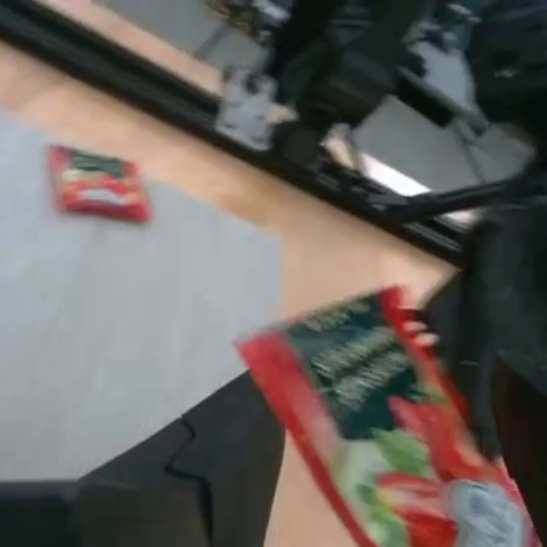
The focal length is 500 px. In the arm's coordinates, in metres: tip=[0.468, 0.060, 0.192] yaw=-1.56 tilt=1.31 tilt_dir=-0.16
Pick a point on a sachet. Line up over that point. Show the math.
Sachet: at (391, 422)
Where the gripper would land: below the picture
Gap right in the picture: about 0.005 m
Gap up in the picture: about -0.009 m (measured parallel to the ground, though from here the point appears above the landing spot)
Picture right, in the arm's axes = (cos(yaw), sin(yaw)) = (cos(-1.56), sin(-1.56)) = (0.011, -1.000)
Picture up, in the arm's axes = (-sin(yaw), cos(yaw)) = (1.000, 0.011)
Move = gap right * picture right + gap up * picture up = 0.005 * (0.011, -1.000) + (-0.009) * (1.000, 0.011) = (-0.009, -0.005) m
New position = tip + move = (0.468, 0.060) + (-0.009, -0.005) = (0.459, 0.055) m
Length of the move = sqrt((-0.009)^2 + (-0.005)^2) = 0.010 m
Already lined up (within 0.02 m)? 0.010 < 0.02, so yes
